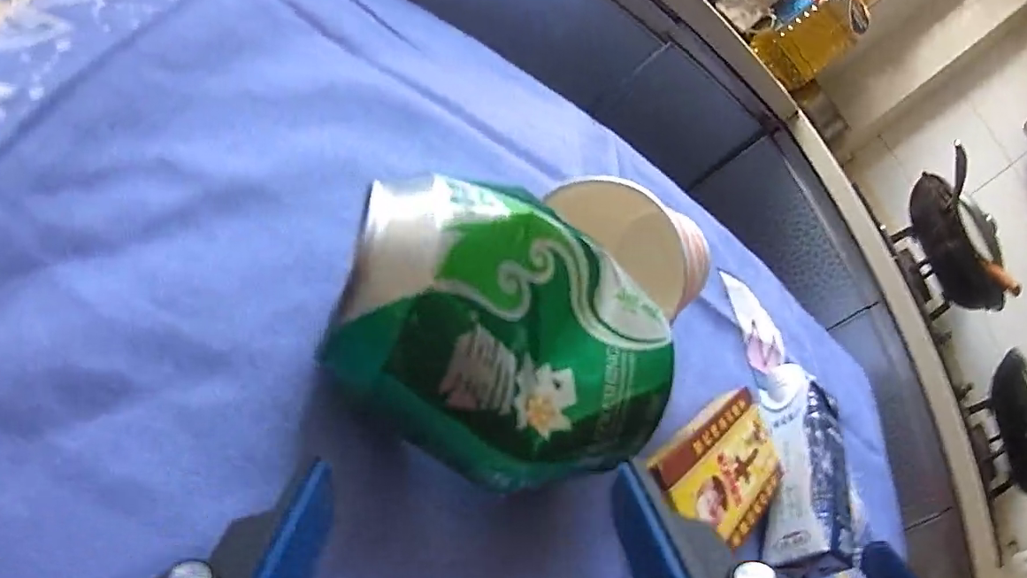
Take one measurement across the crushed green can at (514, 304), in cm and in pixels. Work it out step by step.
Actual size: about 8.2 cm
Opposite edges: (423, 449), (568, 222)
Size in pixels = sqrt((568 - 423)^2 + (449 - 222)^2) = 269 px
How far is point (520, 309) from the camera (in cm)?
15.0
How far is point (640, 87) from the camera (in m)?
0.714
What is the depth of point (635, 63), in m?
0.664
